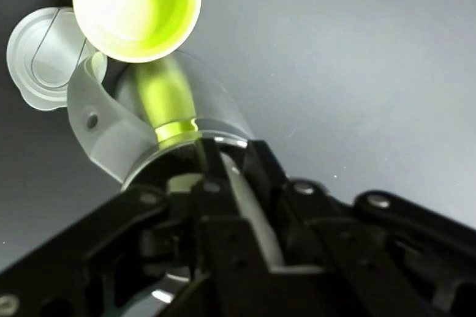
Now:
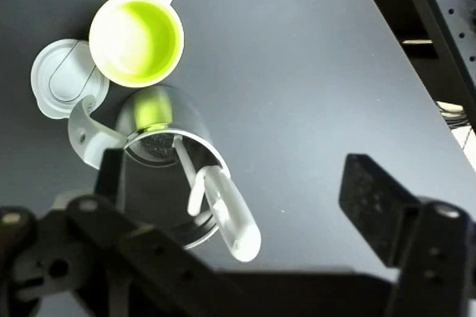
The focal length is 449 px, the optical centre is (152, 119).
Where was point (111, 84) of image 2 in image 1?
[109, 60]
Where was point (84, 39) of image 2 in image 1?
[67, 5]
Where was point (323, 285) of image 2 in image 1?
on the gripper
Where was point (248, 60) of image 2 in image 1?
[277, 2]
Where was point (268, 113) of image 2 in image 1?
[307, 65]
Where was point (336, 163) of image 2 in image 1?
[392, 114]
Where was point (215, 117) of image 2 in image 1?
[243, 79]
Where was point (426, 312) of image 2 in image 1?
on the gripper
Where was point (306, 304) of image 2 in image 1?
on the gripper
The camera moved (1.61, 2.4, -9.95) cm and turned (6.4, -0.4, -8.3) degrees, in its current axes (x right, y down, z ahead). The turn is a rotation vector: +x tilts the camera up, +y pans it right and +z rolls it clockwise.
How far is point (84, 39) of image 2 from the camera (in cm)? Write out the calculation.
In image 1: (67, 5)
Lens distortion: small
With the camera's turn undone = (67, 5) rotated by (-6.4, 0.4, 8.3) degrees = (85, 47)
Disparity in y = 47 - 39 = 8 px, too small to triangulate
Depth by eye ≈ 49.6 cm
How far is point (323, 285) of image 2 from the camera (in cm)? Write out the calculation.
In image 1: it moves with the camera, so can't triangulate
Depth by eye ≈ 9.2 cm
